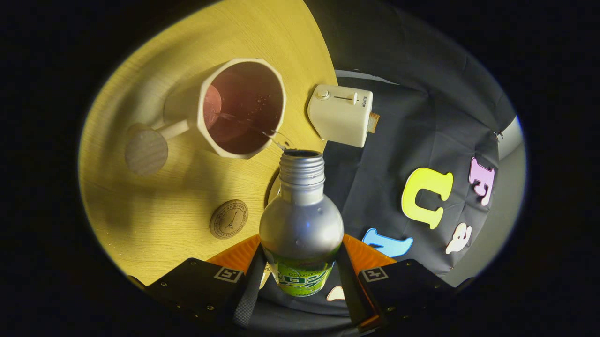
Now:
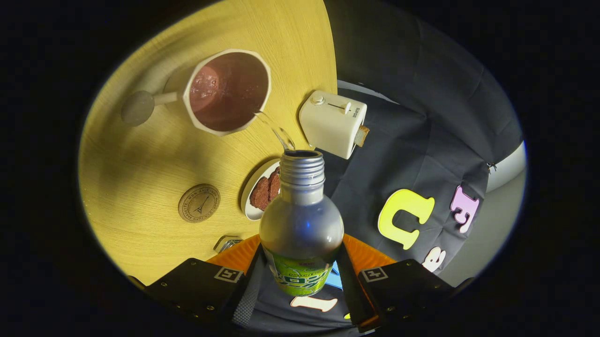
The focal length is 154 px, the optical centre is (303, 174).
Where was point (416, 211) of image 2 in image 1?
[436, 188]
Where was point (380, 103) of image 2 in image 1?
[381, 86]
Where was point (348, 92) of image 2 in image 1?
[347, 80]
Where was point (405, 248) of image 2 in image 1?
[431, 227]
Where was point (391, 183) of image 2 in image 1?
[408, 164]
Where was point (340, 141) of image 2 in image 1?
[352, 131]
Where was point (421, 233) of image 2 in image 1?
[445, 210]
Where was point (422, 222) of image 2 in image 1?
[444, 198]
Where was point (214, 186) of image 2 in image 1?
[241, 200]
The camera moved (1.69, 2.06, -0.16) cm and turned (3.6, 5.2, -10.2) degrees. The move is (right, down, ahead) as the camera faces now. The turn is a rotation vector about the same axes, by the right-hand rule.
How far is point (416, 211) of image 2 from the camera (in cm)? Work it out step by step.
Same point in image 1: (436, 188)
Lens distortion: too large to triangulate
Estimated depth ≈ 58.1 cm
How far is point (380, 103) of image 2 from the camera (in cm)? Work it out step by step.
Same point in image 1: (381, 86)
Lens distortion: too large to triangulate
Estimated depth ≈ 75.7 cm
